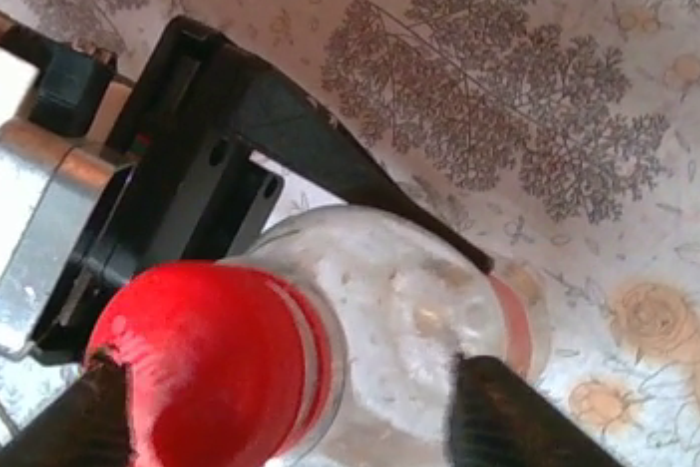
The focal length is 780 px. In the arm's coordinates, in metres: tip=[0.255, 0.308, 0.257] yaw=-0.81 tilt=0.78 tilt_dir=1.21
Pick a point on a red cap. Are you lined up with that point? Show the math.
Red cap: at (210, 378)
Spot straight below the gripper: (326, 389)
Error right in the picture: about -0.012 m
Error up in the picture: about 0.002 m
Picture right, in the arm's axes = (cos(yaw), sin(yaw)) = (cos(-0.81), sin(-0.81)) = (0.689, -0.724)
Picture up, in the arm's axes = (-sin(yaw), cos(yaw)) = (0.724, 0.689)
Move = error right * picture right + error up * picture up = -0.012 * (0.689, -0.724) + 0.002 * (0.724, 0.689) = (-0.007, 0.010) m
New position = tip + move = (0.255, 0.308) + (-0.007, 0.010) = (0.248, 0.318) m
Length of the move = sqrt((-0.007)^2 + 0.010^2) = 0.012 m
Lined up (within 0.02 m)? 0.012 < 0.02, so yes
